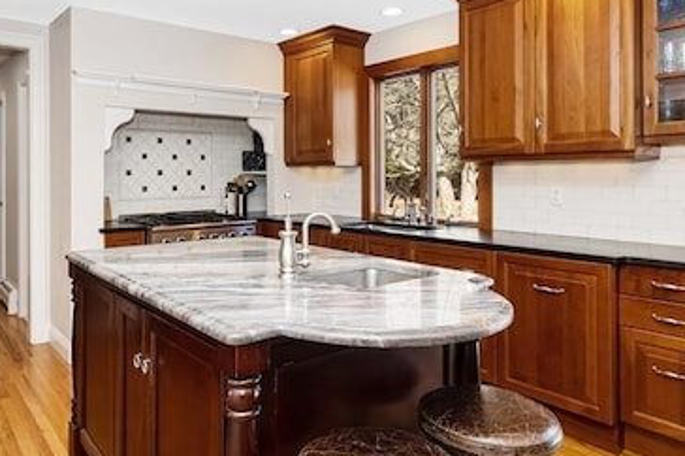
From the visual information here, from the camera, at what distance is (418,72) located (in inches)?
175

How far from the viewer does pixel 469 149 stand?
3.54 m

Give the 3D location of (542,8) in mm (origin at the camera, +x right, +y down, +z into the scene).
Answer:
(1086, -1204, 3056)

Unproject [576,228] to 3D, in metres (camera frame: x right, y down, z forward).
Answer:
(1.38, -0.01, 3.48)

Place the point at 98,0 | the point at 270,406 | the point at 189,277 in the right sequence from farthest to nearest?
1. the point at 98,0
2. the point at 189,277
3. the point at 270,406

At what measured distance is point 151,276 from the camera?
1881 millimetres

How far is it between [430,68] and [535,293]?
209 centimetres

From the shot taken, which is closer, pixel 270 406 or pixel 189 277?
pixel 270 406

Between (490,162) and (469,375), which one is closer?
(469,375)

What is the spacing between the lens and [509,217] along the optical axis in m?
3.82

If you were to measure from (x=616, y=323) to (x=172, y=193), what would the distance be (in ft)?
11.9

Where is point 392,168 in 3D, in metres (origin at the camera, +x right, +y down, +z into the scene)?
(0.41, -0.51, 4.76)

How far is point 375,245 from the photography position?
389 cm

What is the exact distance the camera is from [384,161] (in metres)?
4.82

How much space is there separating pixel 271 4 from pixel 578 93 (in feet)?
6.97

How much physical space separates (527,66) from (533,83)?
105 millimetres

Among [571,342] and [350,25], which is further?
[350,25]

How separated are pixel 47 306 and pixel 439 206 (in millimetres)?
3125

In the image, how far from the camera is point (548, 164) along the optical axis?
11.7 feet

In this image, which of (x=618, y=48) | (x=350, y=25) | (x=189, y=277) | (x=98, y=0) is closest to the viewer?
(x=189, y=277)

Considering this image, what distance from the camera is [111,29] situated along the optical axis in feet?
12.6

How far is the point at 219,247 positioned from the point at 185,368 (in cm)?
113

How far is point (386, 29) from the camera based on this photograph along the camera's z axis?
4.58 m
